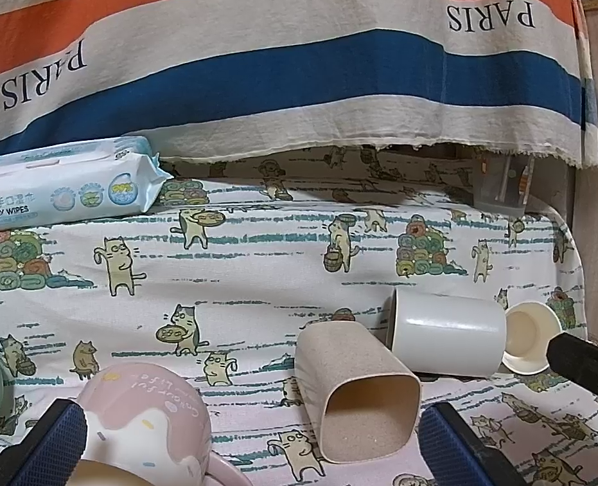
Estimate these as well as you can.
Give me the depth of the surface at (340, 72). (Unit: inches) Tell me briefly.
Approximately 14.1 inches.

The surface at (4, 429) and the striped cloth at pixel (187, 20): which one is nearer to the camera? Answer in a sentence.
Pretty sure it's the surface at (4, 429).

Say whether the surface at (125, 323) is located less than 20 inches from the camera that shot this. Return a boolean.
True

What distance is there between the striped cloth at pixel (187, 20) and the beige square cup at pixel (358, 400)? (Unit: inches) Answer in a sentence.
I get 15.0 inches.

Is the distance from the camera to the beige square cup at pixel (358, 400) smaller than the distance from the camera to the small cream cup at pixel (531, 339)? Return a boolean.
True

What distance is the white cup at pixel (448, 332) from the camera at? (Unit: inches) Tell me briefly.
Maybe 13.2 inches.

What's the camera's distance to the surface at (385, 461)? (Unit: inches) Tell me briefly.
Somewhere near 9.4 inches.

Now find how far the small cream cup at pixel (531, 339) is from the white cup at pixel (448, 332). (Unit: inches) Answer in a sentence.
I'd say 6.2 inches.

